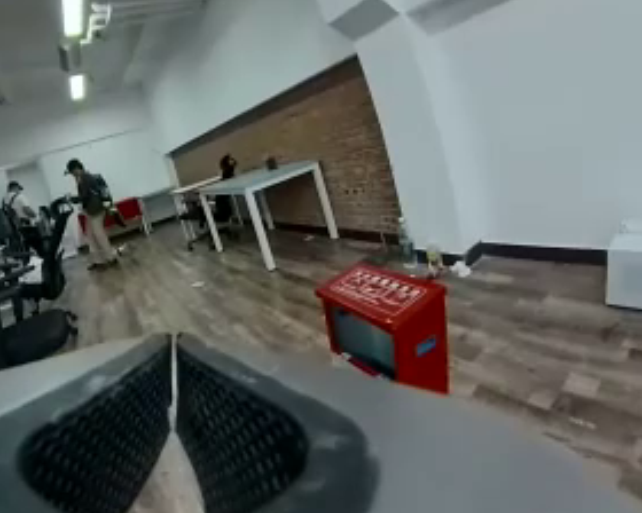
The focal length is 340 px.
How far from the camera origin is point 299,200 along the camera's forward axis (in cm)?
363.8

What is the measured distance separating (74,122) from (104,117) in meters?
0.573

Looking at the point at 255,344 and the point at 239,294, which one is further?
the point at 239,294

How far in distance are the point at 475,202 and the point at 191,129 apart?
4.188 meters

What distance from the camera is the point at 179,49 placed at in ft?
13.066

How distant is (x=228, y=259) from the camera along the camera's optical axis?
3.504 meters

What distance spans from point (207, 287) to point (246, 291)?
448 millimetres

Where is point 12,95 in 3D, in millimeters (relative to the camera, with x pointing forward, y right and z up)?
(3763, -5010, 2581)

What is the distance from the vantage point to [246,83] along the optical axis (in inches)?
127.69

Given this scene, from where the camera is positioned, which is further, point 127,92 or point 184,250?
point 127,92

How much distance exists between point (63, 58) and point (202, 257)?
10.193ft

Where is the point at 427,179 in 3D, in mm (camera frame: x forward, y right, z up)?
(2173, 653, 434)

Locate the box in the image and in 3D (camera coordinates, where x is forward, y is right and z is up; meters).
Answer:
[381, 324], at (0.952, 0.155, -0.170)

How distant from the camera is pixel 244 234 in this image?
4.360 m

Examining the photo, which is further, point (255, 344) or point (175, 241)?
point (175, 241)

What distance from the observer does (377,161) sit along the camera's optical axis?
8.743 feet

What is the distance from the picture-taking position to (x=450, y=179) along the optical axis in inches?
81.06

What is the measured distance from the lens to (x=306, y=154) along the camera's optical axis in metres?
3.253
